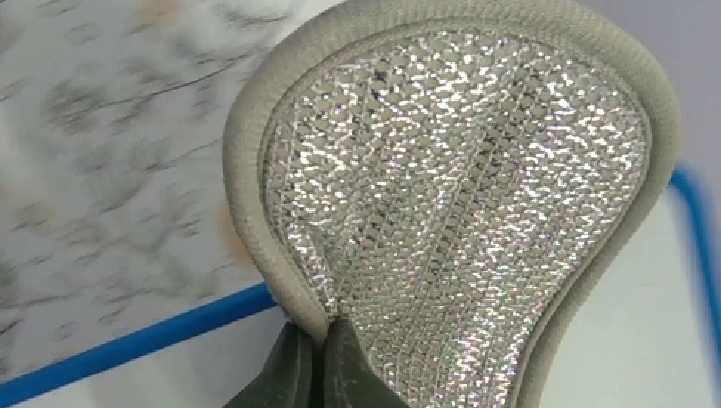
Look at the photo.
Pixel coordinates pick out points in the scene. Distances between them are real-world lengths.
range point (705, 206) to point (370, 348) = 391 millimetres.
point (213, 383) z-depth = 252 millimetres.
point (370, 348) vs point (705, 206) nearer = Point (370, 348).
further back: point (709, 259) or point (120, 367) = Point (709, 259).
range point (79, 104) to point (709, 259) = 429 millimetres.
